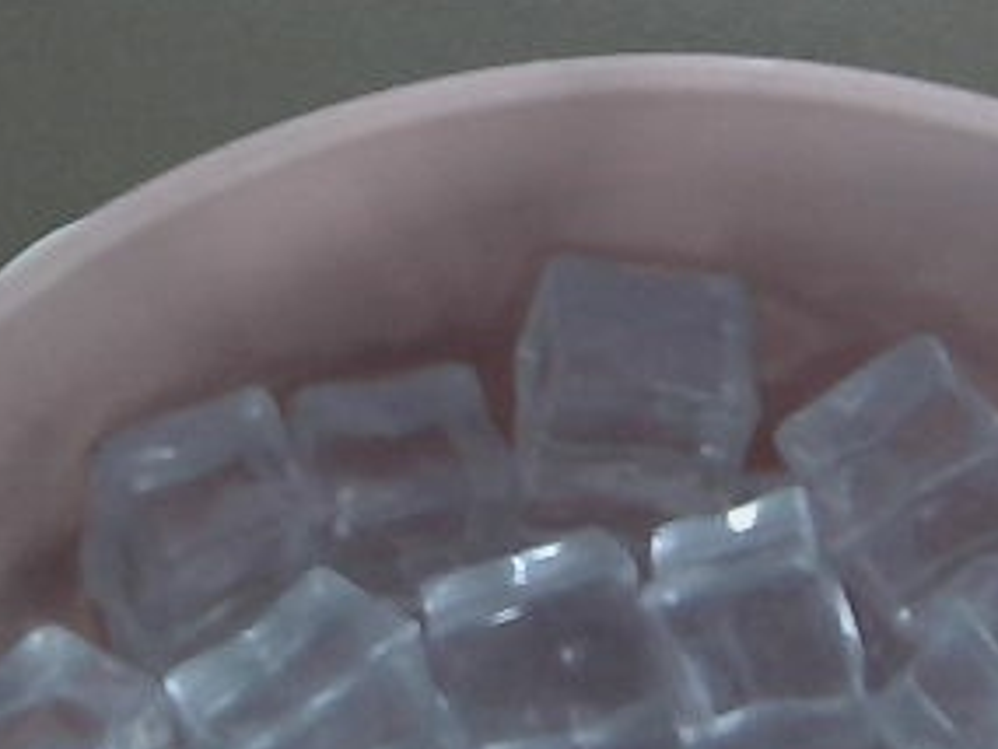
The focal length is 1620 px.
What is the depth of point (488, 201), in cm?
17.0
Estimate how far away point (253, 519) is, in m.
0.186
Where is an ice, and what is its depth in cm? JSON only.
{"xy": [204, 523], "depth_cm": 18.5}
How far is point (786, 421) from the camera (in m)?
0.190
